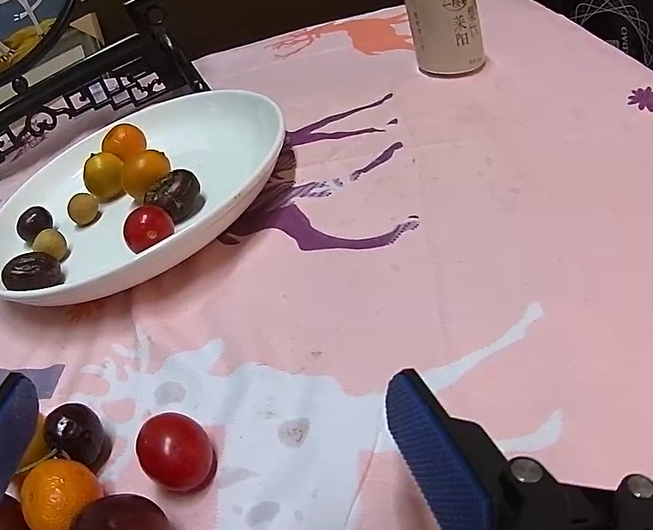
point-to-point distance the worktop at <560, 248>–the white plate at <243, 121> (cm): 25.5
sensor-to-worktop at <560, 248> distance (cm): 20.9
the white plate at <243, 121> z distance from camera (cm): 35.2
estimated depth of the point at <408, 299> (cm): 21.4
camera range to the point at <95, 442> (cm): 17.4
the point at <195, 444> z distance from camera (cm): 15.8
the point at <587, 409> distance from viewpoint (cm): 15.2
